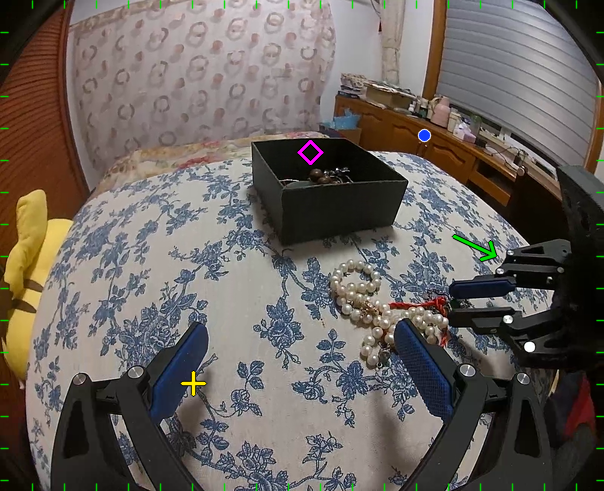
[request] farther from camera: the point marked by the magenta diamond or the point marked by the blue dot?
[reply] the point marked by the blue dot
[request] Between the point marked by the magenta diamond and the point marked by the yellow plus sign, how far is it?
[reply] roughly 10.8 in
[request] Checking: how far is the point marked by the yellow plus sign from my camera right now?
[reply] roughly 4.5 in
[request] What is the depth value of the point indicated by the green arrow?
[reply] roughly 8.9 in
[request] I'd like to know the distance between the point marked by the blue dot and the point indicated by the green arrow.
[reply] roughly 55.1 in
